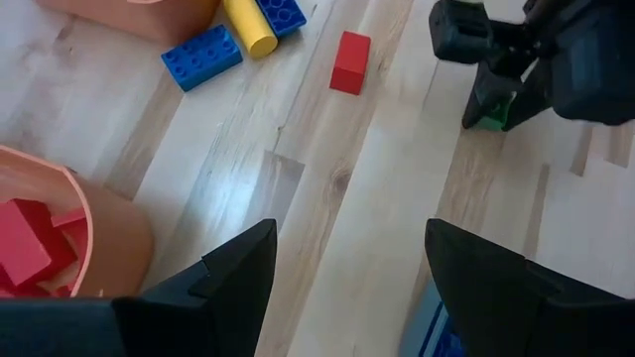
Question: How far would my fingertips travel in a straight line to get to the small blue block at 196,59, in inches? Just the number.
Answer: 9.8

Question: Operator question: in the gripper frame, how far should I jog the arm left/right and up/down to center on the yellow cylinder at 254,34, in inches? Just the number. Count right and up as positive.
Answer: (-2.8, 3.2)

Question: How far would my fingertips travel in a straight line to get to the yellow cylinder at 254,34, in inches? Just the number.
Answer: 9.6

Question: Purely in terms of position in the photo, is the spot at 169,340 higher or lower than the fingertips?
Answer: lower

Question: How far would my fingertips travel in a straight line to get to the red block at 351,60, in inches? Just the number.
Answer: 9.1

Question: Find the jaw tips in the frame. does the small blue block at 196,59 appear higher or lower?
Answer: higher

